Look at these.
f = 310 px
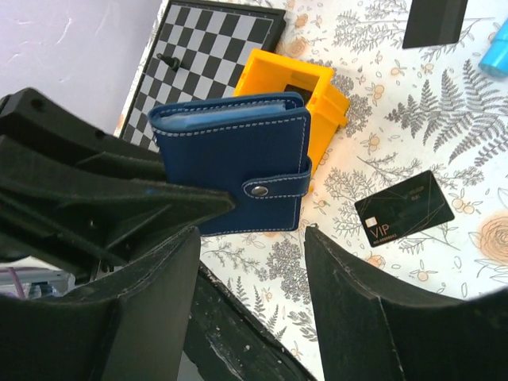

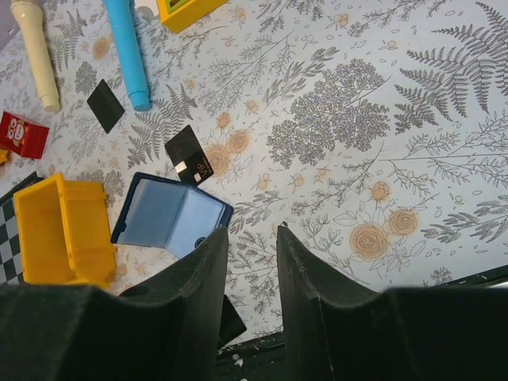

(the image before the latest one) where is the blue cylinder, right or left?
Right
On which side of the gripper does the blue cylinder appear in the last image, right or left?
Left
